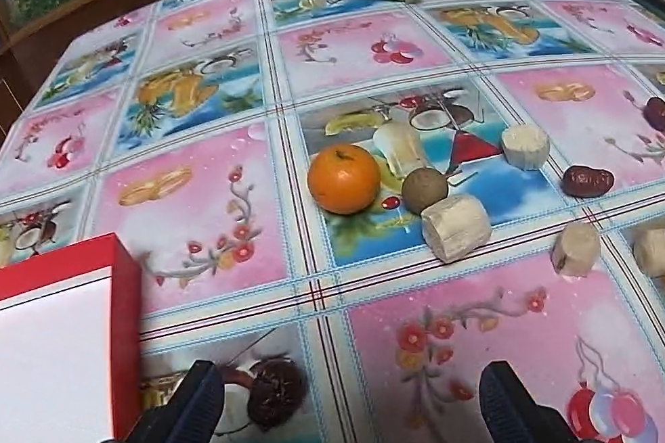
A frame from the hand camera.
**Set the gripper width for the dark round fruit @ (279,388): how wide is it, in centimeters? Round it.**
around 2 cm

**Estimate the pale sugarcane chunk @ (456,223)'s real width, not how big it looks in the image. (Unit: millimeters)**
around 29 mm

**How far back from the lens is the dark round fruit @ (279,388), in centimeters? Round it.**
around 16 cm

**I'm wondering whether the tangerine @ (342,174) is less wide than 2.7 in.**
yes

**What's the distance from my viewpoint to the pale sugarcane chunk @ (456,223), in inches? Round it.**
around 7 in

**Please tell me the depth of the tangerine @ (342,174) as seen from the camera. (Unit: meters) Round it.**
around 0.19 m

